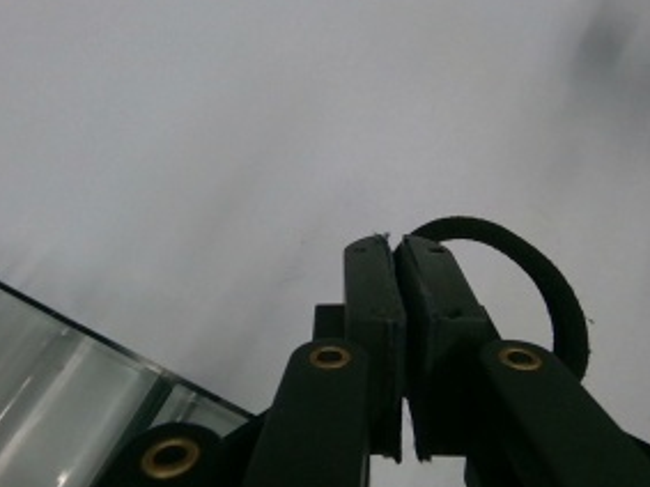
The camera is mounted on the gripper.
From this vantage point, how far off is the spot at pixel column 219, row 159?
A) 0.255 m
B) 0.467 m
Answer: A) 0.255 m
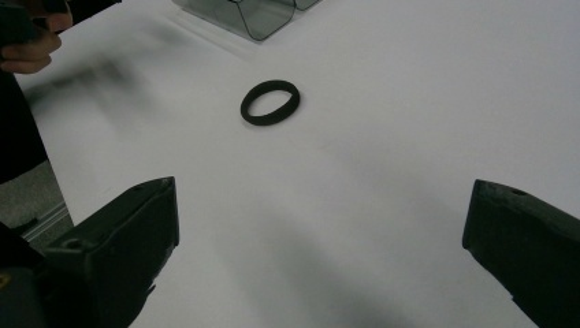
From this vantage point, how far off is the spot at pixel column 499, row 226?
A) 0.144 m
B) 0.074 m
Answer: B) 0.074 m
